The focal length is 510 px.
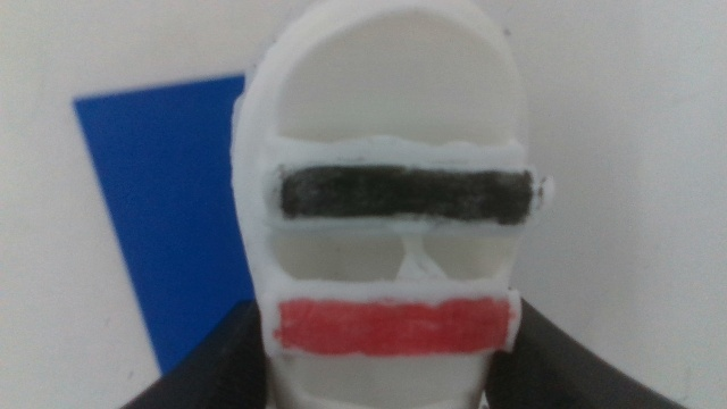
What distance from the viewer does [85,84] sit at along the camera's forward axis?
0.486 ft

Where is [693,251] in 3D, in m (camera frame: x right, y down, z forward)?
(0.130, 0.019, 0.204)

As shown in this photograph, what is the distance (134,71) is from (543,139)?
13.2 centimetres

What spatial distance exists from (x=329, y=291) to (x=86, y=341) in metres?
0.120

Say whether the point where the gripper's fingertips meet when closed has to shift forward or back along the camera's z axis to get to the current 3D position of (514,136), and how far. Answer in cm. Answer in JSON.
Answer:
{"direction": "forward", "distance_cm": 5.2}

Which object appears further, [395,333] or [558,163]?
[558,163]

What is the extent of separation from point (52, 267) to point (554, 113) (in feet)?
0.560

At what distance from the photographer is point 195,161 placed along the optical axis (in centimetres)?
15.8

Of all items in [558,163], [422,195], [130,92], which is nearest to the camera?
[422,195]

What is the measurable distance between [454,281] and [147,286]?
11.4cm

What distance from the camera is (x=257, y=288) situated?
99 millimetres

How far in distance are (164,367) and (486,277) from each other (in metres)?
0.127

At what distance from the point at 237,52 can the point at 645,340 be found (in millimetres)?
194

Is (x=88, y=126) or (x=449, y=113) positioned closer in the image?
(x=449, y=113)

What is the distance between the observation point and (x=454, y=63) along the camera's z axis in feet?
0.314

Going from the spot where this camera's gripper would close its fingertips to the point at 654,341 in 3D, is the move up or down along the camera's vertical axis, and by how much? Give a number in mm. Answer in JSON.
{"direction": "down", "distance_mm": 26}

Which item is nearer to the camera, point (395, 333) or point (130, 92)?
point (395, 333)

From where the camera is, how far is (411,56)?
3.71 inches

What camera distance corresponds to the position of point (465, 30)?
0.313 feet

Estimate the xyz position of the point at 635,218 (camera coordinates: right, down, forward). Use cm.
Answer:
(10.2, 0.5, 19.4)

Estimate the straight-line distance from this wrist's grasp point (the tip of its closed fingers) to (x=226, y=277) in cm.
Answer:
7.1

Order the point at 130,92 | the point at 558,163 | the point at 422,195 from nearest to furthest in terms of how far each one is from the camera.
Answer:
1. the point at 422,195
2. the point at 130,92
3. the point at 558,163

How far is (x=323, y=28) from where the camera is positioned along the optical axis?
0.094 meters

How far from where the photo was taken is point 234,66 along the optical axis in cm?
15.3

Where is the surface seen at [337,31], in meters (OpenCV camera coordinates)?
(-0.004, -0.031, 0.092)

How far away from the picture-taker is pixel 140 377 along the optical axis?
17.8 cm

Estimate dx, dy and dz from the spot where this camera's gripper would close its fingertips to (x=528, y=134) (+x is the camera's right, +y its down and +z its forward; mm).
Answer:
(52, -55, 55)
